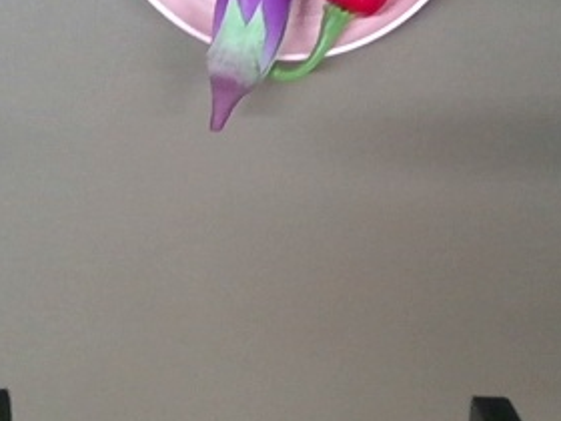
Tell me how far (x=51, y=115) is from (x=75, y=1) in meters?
0.069

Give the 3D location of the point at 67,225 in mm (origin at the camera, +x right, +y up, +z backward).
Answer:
(-131, -9, -480)

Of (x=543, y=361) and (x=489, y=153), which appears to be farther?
(x=543, y=361)

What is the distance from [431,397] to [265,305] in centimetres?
12.3

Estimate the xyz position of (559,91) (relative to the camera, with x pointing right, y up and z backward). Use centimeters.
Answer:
(15.6, 6.7, -42.6)

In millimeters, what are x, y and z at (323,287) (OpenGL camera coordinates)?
(27, -47, -483)

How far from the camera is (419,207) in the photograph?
1.504 feet

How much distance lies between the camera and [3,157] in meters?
0.467

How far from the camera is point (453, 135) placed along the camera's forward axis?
0.440m

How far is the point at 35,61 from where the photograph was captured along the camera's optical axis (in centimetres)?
44.3

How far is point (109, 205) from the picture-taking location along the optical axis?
1.553 feet

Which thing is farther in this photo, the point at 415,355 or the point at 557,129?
the point at 415,355

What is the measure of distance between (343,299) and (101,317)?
155 mm

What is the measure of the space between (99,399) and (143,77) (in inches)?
8.75

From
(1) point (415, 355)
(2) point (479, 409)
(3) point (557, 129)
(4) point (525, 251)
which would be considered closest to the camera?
(2) point (479, 409)

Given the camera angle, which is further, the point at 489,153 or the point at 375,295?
the point at 375,295

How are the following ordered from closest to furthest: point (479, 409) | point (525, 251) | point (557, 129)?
point (479, 409) → point (557, 129) → point (525, 251)

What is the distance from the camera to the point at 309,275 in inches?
18.91

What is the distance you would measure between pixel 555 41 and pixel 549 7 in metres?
0.019

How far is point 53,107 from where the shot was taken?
1.486 ft

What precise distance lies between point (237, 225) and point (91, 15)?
0.489 ft

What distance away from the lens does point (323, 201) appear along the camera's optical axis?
46.1cm

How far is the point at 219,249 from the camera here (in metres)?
0.479
